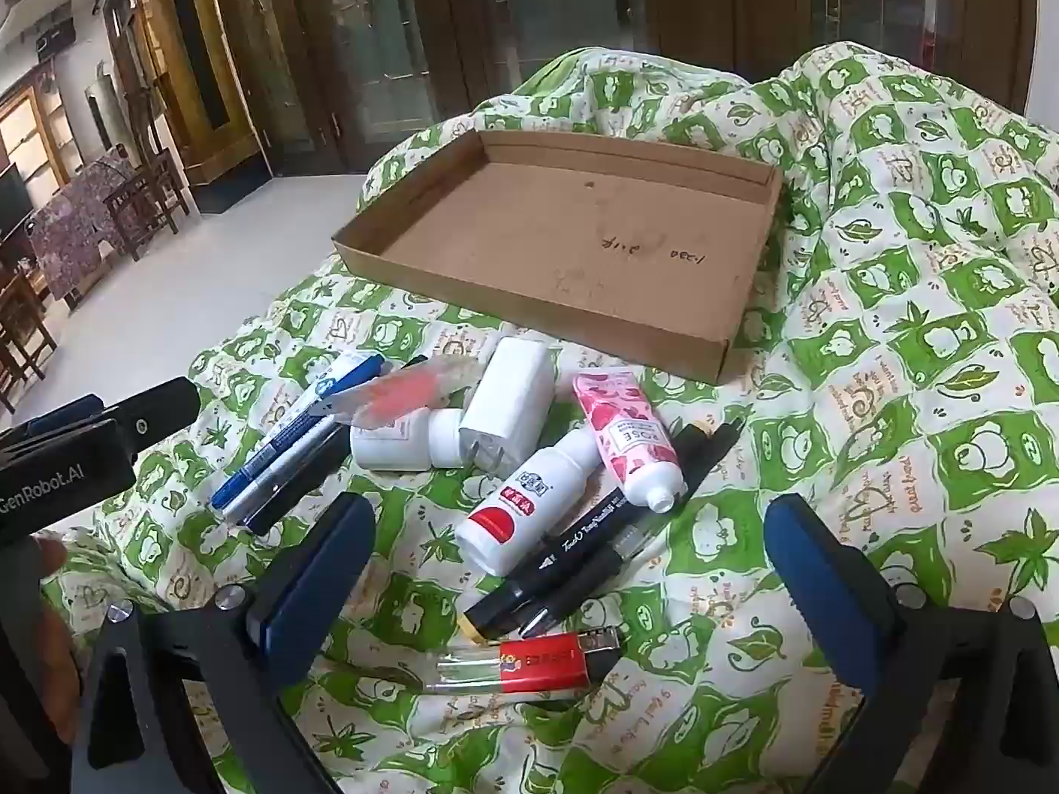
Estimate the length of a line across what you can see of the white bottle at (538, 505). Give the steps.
True span ≈ 2.8 cm
Edge pixels: (509, 476), (555, 522)
Apparent span = √((555 - 509)² + (522 - 476)²) = 65 px
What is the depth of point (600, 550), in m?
0.182
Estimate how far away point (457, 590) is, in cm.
17.9
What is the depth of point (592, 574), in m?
0.175
